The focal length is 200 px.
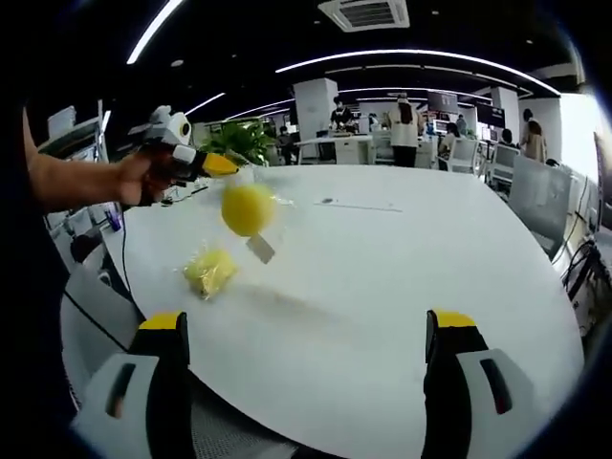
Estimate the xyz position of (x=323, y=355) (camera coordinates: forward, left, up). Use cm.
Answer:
(21.3, -2.0, -16.0)

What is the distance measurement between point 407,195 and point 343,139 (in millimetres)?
2677

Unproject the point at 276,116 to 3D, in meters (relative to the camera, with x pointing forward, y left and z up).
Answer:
(5.299, 0.906, 3.269)

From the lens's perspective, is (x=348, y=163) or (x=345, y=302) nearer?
(x=345, y=302)

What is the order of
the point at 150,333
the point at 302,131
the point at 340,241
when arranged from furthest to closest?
1. the point at 302,131
2. the point at 340,241
3. the point at 150,333

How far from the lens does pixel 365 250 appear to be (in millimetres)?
399

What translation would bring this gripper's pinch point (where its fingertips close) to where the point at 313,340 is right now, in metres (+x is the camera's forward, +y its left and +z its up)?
(0.107, 0.004, -0.095)

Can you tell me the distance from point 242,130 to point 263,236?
68.5cm

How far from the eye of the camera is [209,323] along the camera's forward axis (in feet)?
0.88

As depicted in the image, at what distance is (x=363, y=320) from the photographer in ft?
0.82

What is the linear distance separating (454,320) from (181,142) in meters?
0.39

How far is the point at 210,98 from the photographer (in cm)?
419.0

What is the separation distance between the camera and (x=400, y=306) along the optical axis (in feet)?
0.85

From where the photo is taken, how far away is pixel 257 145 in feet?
2.67

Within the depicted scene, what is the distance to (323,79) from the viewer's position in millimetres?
4262

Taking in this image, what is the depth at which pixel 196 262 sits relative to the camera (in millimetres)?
361

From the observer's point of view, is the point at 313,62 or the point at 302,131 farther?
the point at 302,131

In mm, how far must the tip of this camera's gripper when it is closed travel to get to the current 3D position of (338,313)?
163

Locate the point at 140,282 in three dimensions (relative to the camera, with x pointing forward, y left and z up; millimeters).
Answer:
(370, 430, -145)

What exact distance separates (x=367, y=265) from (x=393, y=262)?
0.05 meters

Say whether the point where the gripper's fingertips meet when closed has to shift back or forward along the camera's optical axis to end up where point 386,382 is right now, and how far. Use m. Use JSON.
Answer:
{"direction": "forward", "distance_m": 0.035}

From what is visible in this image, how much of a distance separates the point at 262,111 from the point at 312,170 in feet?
17.71

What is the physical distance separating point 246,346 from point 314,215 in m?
0.41

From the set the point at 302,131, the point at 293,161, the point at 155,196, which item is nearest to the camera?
the point at 155,196

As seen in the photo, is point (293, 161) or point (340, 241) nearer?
point (340, 241)

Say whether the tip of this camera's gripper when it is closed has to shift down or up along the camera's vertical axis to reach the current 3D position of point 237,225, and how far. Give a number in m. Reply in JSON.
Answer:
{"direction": "up", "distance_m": 0.057}

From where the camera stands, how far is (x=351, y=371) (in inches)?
7.34
